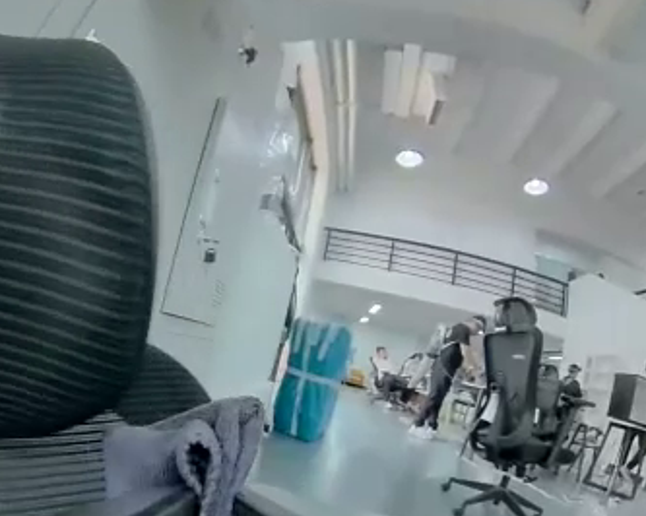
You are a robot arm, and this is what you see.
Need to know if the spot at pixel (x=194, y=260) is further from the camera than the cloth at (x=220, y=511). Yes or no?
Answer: yes
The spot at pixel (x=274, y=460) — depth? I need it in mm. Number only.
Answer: 1535
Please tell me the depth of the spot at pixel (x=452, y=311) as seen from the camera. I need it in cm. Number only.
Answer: 696.5
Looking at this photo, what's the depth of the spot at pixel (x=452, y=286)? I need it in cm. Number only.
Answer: 704.4
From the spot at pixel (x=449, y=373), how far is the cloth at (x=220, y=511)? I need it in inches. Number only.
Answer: 155.4
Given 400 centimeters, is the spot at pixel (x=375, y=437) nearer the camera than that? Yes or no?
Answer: yes
